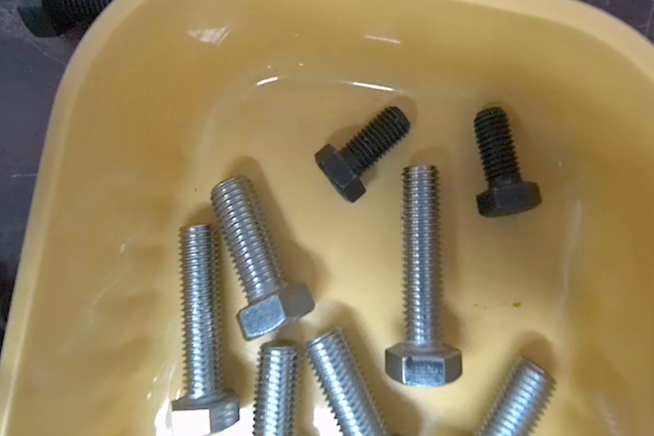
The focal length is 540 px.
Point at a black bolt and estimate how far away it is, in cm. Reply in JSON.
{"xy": [345, 164], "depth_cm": 17.5}
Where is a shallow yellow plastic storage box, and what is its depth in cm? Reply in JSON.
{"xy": [250, 52], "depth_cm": 18.0}
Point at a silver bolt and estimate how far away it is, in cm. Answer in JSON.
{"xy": [425, 363], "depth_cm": 16.6}
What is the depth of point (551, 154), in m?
0.180
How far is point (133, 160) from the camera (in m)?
0.165
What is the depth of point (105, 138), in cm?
15.0
